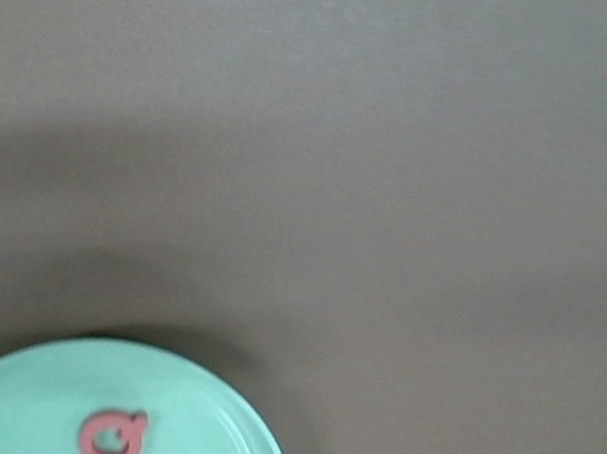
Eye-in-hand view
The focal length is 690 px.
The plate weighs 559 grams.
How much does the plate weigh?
559 grams
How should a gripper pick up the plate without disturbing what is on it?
Grip the rim and keep it level
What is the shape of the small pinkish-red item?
It is shaped like a letter, probably a lowercase a.
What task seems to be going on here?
It looks like a small letter-shaped piece is being placed on or picked up from a plate.
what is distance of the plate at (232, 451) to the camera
35 cm
